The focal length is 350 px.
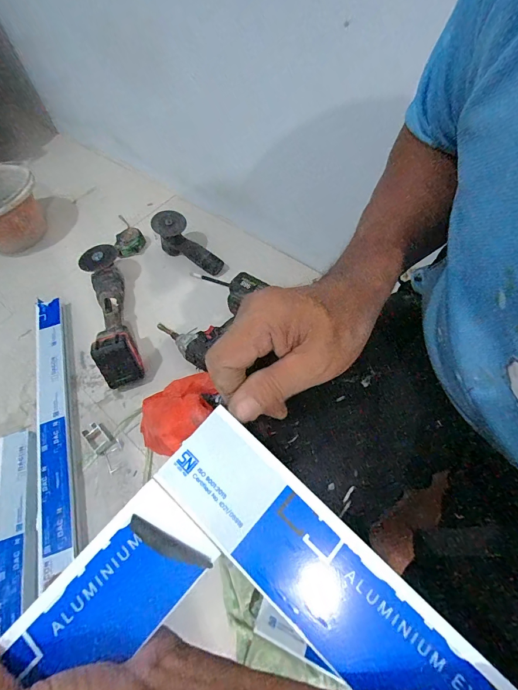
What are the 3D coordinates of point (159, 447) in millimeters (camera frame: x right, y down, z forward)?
(-186, 188, 651)

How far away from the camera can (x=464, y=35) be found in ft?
0.719

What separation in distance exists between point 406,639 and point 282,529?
8.4cm

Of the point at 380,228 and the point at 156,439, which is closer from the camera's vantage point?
the point at 380,228

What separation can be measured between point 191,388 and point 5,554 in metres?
0.411

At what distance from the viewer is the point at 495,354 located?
9.51 inches

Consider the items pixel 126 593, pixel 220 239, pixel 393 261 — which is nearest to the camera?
pixel 126 593

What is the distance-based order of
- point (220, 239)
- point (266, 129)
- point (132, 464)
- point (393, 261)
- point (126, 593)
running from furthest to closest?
point (220, 239), point (132, 464), point (266, 129), point (393, 261), point (126, 593)

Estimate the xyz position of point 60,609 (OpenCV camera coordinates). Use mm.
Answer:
(-112, 147, 200)

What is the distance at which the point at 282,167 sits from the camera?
70.7 cm

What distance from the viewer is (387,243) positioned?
0.275 metres

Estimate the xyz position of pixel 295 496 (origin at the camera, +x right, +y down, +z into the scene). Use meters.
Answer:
(0.021, 0.092, 0.221)

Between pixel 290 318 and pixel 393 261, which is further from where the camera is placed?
pixel 393 261

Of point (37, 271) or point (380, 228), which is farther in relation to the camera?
point (37, 271)

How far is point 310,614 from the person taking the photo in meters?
0.206

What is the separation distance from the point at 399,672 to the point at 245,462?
13.2cm

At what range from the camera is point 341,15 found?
41.1 centimetres

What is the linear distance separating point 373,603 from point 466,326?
18.9cm

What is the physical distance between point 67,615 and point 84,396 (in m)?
0.628

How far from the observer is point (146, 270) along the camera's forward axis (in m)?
0.939

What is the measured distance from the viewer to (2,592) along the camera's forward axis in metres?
0.564

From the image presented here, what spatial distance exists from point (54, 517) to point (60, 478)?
66 mm

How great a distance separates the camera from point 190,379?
0.722 metres
